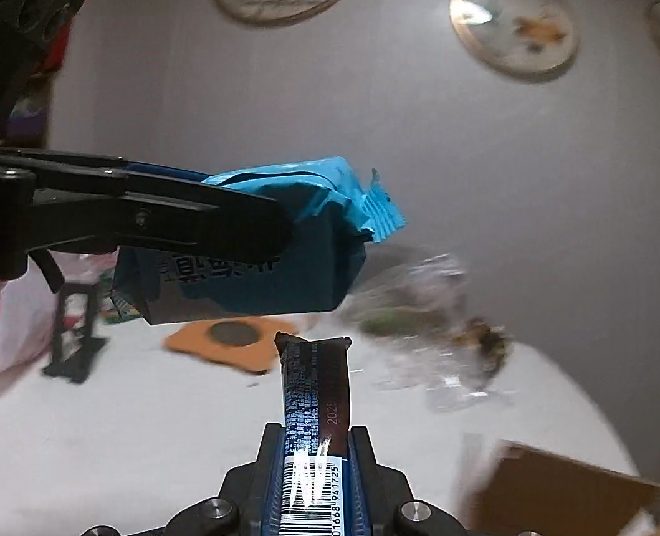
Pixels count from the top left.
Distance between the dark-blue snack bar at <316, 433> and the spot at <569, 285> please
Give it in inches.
50.2

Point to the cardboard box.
<591, 508>

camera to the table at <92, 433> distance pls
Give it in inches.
13.8

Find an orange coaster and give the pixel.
<223, 346>

